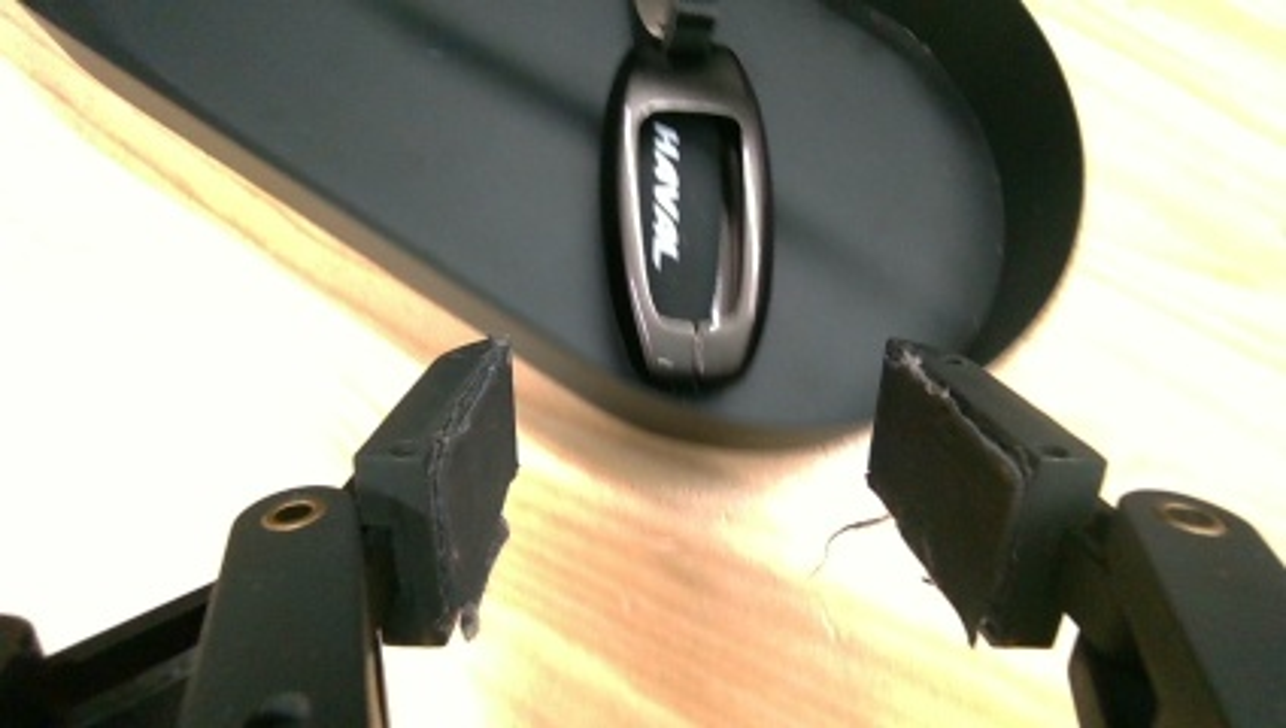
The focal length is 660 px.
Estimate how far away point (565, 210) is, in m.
0.168
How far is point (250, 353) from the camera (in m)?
0.151
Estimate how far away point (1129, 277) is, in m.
0.185
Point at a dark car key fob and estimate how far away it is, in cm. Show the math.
Position in the image: (683, 186)
Endpoints: (608, 194), (768, 194)
Size in the image = 768 - 608 = 160 px
True size: about 3.8 cm
Distance = focal length * true size / size in the image = 660 * 3.8 / 160 = 15.7 cm
